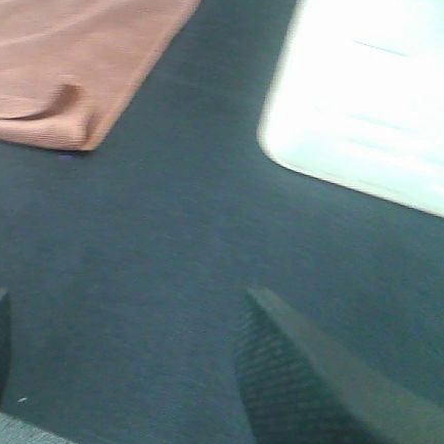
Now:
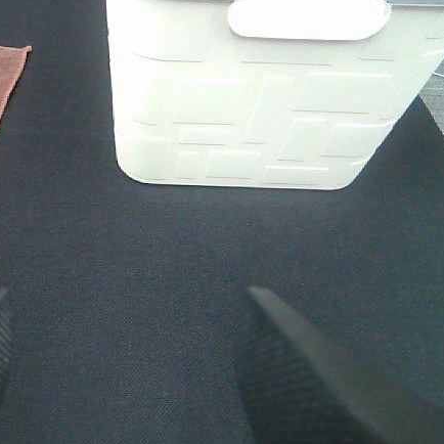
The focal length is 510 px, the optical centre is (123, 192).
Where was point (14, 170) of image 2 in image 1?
[154, 117]
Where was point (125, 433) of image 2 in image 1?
[194, 416]
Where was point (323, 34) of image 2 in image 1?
out of view
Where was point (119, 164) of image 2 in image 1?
[262, 139]
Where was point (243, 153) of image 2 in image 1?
[415, 169]
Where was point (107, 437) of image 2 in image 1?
[176, 413]
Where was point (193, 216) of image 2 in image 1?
[330, 219]
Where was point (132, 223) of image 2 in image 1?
[260, 207]
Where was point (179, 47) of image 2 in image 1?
[386, 32]
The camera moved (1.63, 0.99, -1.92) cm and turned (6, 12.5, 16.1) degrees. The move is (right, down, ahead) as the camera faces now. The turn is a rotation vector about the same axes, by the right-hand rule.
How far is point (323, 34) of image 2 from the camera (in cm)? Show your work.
Same point in image 1: out of view, so can't triangulate
Depth: about 30.1 cm
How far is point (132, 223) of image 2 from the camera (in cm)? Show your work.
Same point in image 1: (260, 207)
Lens distortion: small
With the camera's turn undone = (260, 207) rotated by (-6, -12.5, -16.1) degrees = (153, 237)
Disparity in x = 153 - 132 = 21 px
Pixels from centre = 153 - 123 = 30 px
Depth = (focal length * move right - pixels from centre * move ahead) / disparity = (510 * 1.63 - 30 * (-1.92)) / 21 = (831.3 - (-57.6)) / 21 = 888.9 / 21 = 42.3 cm
